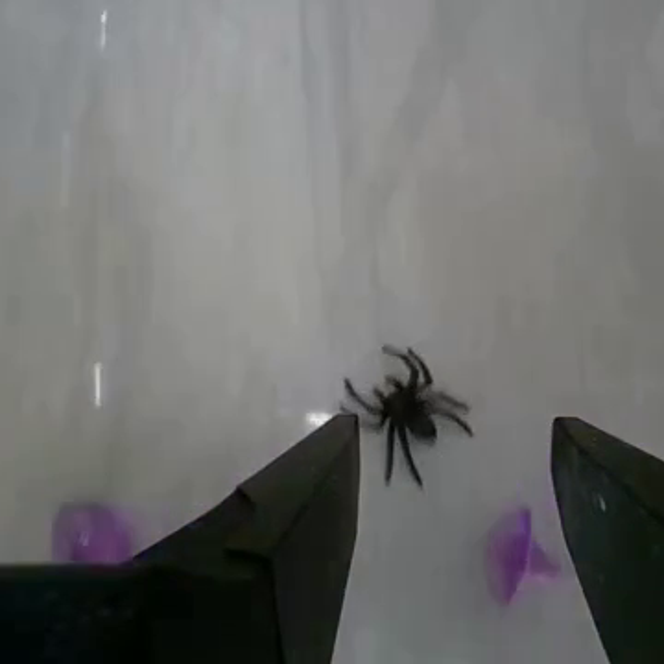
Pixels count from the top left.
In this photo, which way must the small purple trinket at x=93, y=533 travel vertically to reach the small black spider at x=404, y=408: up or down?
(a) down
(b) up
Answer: b
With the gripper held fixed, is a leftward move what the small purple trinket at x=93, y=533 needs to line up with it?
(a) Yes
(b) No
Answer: b
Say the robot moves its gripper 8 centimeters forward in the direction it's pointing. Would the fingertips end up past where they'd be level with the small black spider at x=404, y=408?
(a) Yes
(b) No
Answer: a
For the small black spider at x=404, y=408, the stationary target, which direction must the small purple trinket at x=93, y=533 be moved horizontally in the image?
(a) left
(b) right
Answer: b
